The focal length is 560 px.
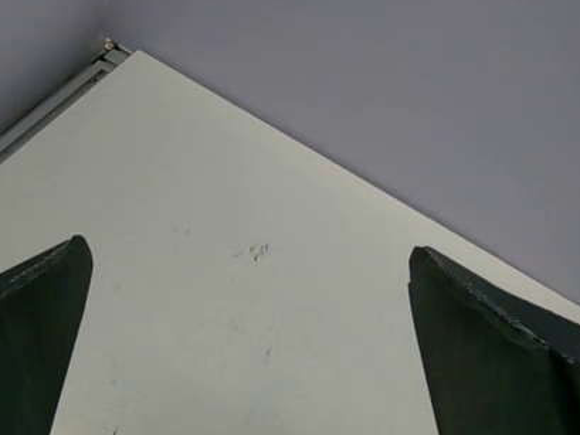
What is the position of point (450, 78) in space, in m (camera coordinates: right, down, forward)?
(0.160, -0.140, 0.555)

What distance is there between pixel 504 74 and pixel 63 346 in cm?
50.8

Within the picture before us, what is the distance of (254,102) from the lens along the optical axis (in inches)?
25.86

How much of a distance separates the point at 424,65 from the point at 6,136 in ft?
1.397

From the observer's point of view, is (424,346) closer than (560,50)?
Yes

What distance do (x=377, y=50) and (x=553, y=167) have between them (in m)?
0.220

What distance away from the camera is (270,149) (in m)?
0.645

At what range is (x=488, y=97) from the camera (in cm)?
55.4

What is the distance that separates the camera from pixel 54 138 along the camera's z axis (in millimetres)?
542

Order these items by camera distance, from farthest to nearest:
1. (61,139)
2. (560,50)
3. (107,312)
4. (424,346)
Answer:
(61,139), (560,50), (107,312), (424,346)

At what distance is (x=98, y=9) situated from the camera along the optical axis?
0.623 m

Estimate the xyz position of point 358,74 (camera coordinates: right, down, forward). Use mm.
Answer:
(72, -153, 587)

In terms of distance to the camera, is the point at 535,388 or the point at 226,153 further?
the point at 226,153

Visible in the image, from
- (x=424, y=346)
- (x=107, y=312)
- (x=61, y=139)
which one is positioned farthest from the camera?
(x=61, y=139)

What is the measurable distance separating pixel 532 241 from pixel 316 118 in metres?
0.288

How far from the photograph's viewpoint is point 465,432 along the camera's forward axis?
0.110 m

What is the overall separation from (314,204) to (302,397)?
0.218 m

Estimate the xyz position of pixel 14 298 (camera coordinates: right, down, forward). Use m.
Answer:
(-0.053, 0.015, 0.105)

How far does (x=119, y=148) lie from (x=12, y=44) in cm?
13.9

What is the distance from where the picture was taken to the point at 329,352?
52.1cm

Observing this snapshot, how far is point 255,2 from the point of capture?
57.1cm

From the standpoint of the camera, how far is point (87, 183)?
0.526m

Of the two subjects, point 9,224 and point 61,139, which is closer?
point 9,224
